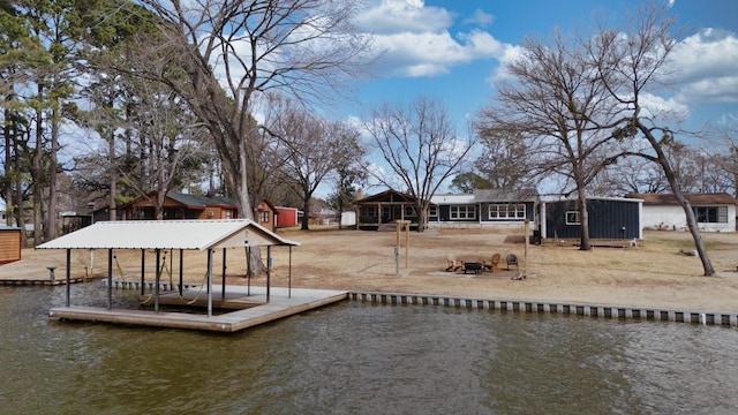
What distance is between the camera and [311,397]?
7.62 m

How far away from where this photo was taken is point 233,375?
28.1 ft

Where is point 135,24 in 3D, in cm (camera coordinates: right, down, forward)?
(-1369, -1071, 3006)

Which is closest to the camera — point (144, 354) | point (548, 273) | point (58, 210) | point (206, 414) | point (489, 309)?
point (206, 414)

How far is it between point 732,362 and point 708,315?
342 centimetres

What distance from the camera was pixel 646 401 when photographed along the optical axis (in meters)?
7.31

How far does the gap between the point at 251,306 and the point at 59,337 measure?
4456 mm

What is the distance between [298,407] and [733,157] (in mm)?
42345

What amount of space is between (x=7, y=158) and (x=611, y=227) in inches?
1464

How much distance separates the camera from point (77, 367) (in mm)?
9008

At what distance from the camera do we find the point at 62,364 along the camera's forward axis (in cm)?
915

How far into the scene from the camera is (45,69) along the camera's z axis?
14.8m

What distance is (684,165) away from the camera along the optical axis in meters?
51.5

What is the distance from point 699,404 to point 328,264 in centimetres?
1678

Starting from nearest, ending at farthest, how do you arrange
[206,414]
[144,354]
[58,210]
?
1. [206,414]
2. [144,354]
3. [58,210]

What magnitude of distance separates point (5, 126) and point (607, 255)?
34019mm

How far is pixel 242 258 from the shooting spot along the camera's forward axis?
25641 mm

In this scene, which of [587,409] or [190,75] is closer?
[587,409]

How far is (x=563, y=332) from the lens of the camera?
11344 mm

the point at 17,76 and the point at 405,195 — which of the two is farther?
the point at 405,195

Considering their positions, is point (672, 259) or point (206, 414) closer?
point (206, 414)

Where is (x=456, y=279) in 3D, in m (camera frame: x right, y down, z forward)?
(3.10, 2.57, 18.27)

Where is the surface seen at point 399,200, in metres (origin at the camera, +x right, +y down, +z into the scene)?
(2.72, -0.67, 45.59)
